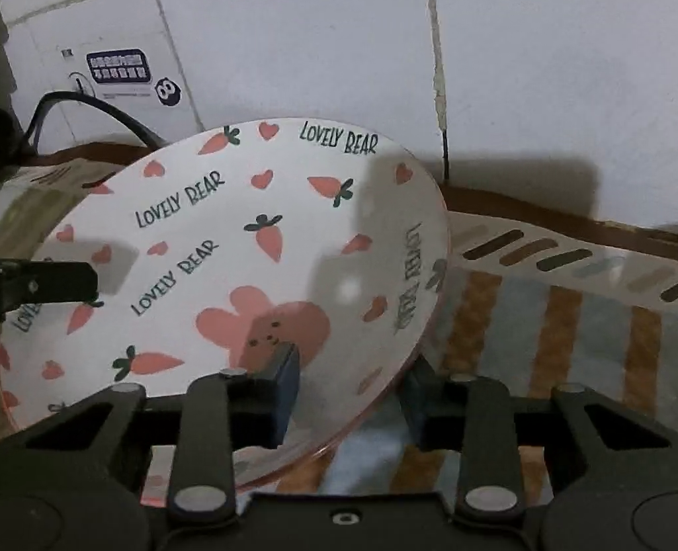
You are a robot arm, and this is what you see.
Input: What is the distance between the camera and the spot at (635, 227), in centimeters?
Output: Depth: 20.5cm.
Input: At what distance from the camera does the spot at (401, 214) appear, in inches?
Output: I'd say 7.7in.
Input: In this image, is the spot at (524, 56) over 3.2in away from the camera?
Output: yes
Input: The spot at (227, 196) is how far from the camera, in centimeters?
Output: About 25.1cm from the camera.
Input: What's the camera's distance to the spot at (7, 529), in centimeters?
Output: It's roughly 4.4cm from the lens.
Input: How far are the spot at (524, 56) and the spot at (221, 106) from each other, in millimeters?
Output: 171mm
